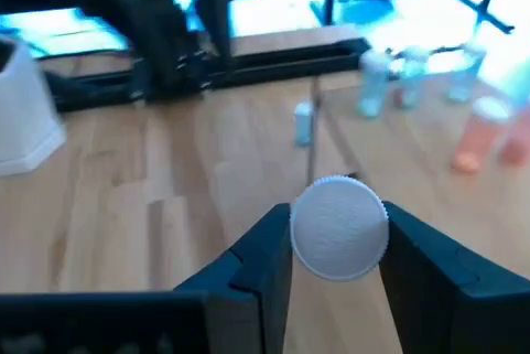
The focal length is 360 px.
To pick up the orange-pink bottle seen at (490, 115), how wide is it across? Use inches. Looks like 0.9 in.
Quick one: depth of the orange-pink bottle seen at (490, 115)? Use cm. 25.6 cm.
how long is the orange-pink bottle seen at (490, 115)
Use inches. Around 2.5 in, longest side.
